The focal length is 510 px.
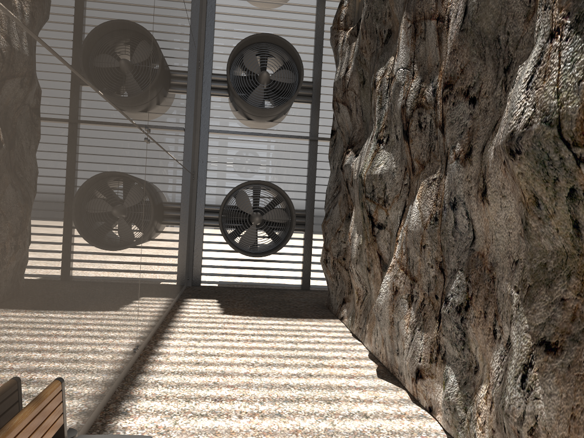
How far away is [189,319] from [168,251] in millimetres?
1151

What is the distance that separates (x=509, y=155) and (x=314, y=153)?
29.5ft

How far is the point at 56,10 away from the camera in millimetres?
2704

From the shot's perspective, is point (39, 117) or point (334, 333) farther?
point (334, 333)

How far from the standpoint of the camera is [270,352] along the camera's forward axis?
21.0ft

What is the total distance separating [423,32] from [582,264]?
136 inches

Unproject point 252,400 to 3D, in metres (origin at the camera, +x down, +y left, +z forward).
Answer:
(1.69, 0.36, 4.71)

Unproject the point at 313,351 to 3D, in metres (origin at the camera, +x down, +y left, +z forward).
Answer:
(1.71, -0.28, 6.55)

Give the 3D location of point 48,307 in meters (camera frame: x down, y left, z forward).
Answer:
(0.49, 1.36, 2.81)

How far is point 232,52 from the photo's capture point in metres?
10.4

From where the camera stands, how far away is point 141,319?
5751 mm

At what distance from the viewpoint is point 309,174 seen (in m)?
12.0

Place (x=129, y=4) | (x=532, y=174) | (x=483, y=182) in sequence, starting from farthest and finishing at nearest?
1. (x=129, y=4)
2. (x=483, y=182)
3. (x=532, y=174)

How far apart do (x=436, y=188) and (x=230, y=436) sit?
2.86 m

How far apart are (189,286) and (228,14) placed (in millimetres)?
6335

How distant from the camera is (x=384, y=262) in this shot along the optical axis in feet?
20.8

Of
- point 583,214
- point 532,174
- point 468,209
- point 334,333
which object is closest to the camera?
point 583,214

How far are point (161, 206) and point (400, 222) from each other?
3.19 metres

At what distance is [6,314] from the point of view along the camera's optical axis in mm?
2296

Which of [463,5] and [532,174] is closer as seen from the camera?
[532,174]

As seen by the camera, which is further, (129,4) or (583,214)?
(129,4)

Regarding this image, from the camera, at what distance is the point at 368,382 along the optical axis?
5.39 metres

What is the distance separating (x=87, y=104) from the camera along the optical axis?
333 centimetres
